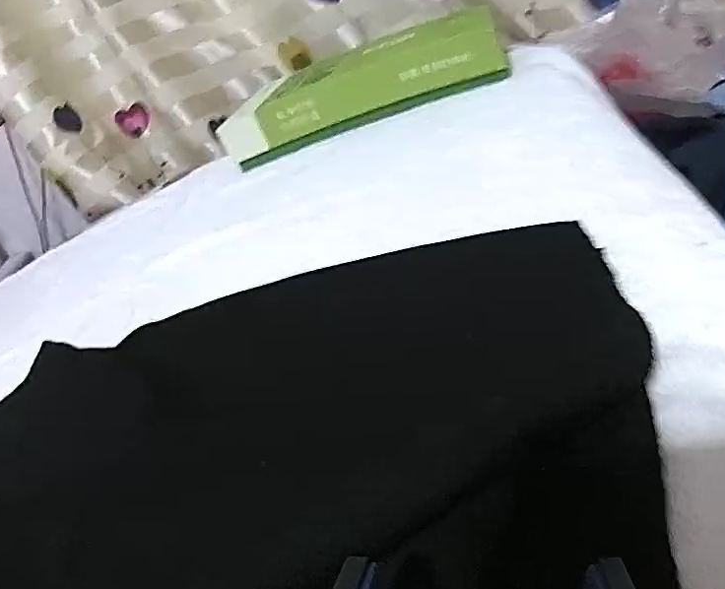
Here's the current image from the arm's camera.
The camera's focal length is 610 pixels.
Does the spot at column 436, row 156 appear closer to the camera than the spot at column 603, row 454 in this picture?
No

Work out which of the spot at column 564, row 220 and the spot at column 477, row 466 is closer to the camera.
spot at column 477, row 466

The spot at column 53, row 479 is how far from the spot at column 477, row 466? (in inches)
7.5

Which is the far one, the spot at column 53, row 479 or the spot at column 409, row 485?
spot at column 53, row 479

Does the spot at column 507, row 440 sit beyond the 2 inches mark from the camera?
Yes

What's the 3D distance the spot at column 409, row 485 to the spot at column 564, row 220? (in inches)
5.6

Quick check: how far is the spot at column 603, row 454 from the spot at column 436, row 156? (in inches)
9.9

